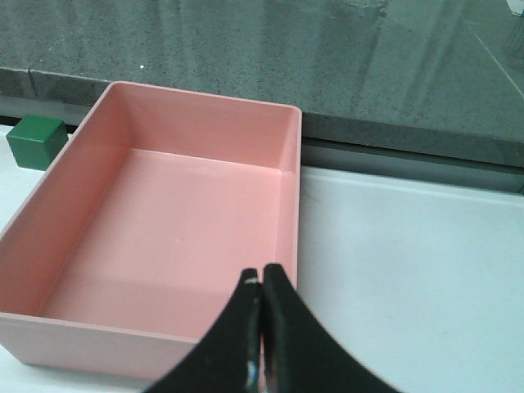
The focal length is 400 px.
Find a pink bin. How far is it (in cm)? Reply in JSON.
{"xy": [291, 205], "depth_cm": 41.1}
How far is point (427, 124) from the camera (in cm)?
53.3
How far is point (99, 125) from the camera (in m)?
0.47
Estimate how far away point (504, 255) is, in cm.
50.6
